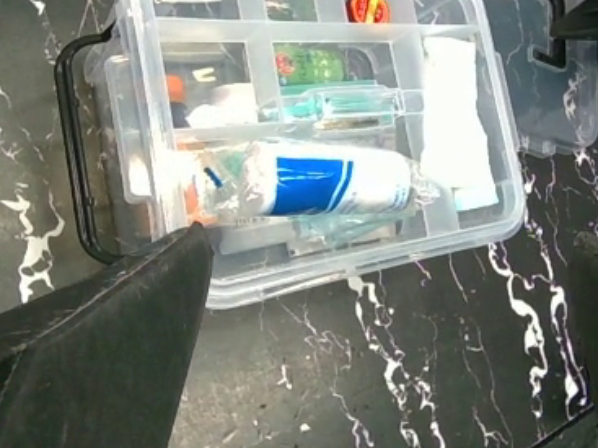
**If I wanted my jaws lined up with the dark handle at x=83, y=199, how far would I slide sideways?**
Left 17.2 centimetres

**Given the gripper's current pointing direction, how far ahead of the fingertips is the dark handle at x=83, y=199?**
About 13.0 centimetres

